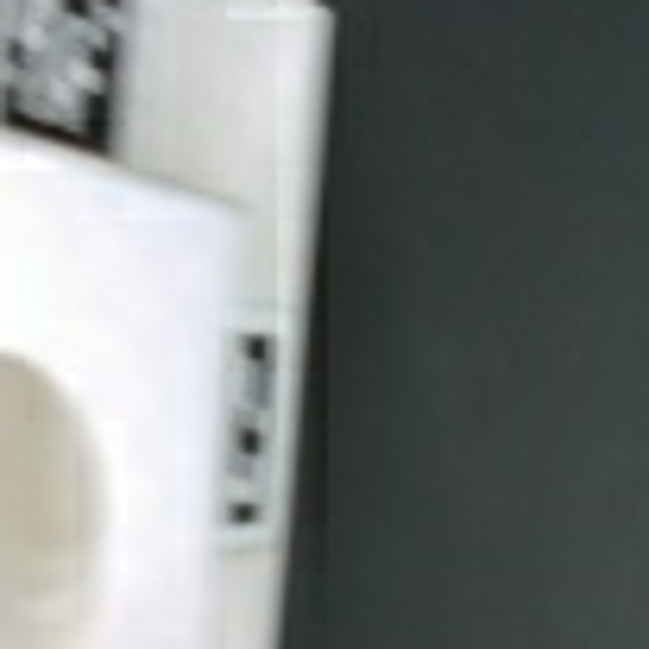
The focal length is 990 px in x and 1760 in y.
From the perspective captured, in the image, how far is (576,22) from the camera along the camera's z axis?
0.192m

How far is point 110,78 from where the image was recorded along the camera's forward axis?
18.1 centimetres

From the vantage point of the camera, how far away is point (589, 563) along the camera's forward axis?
0.674 ft

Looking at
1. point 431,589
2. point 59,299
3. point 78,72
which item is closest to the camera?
point 59,299

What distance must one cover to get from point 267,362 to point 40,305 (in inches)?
2.77

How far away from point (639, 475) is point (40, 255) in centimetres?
12.9

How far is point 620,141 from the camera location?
0.196 metres

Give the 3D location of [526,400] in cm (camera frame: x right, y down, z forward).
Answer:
(3.9, 0.8, 20.0)

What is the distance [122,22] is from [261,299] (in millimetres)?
38

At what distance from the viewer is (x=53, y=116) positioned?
0.180 m

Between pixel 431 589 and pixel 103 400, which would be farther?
pixel 431 589

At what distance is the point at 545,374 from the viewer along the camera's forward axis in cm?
20.0

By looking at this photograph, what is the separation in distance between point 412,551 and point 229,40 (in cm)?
6.7

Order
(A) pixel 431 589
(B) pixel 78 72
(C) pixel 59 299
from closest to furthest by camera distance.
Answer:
(C) pixel 59 299 < (B) pixel 78 72 < (A) pixel 431 589

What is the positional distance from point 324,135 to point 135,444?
0.071 metres

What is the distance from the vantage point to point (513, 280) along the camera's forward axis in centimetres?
19.7

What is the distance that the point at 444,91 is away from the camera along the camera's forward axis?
7.51 inches

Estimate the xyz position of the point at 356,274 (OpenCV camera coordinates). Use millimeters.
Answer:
(6, -5, 193)

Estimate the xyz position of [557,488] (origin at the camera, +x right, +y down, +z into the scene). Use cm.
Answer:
(4.6, 1.9, 20.3)

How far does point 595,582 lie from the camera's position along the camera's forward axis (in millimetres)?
206

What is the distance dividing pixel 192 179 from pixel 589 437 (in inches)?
3.29

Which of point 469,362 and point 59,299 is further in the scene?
point 469,362
